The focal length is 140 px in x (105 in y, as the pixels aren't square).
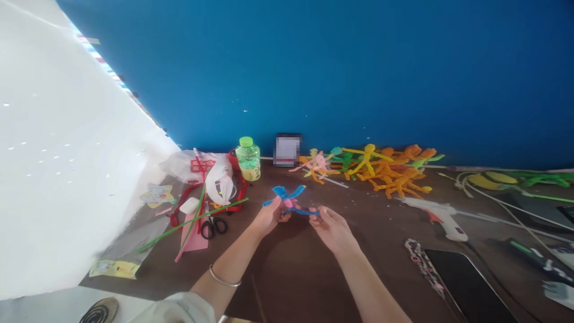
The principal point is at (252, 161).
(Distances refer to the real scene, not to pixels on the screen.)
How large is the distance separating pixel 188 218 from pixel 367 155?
0.569 m

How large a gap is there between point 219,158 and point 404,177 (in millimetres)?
551

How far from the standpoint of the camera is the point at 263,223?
0.307 metres

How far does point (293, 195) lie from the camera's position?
31.5 cm

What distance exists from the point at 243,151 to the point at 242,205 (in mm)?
212

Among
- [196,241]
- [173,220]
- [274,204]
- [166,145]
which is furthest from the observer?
[166,145]

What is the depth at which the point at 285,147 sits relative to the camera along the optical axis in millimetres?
651

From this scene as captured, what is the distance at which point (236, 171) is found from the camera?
1.599 feet

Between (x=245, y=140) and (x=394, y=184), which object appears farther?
(x=394, y=184)

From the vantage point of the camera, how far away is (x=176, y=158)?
463mm

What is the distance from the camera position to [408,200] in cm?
38.8

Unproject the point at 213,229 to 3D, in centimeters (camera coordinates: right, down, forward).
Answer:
(-10.1, 23.3, 36.7)

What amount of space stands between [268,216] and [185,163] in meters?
0.331

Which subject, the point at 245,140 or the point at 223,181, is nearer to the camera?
the point at 245,140

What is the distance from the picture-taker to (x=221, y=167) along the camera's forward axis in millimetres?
415

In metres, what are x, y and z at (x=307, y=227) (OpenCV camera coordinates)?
(0.131, 0.210, 0.340)

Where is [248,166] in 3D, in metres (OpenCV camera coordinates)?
(-0.012, 0.018, 0.384)

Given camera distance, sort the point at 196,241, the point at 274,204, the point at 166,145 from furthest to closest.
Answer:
the point at 166,145 > the point at 196,241 > the point at 274,204

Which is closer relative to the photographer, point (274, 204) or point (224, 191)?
point (274, 204)

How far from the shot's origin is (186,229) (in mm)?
363

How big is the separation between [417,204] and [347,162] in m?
0.215

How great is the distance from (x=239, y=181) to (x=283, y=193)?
190 millimetres

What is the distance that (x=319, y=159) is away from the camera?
444 mm
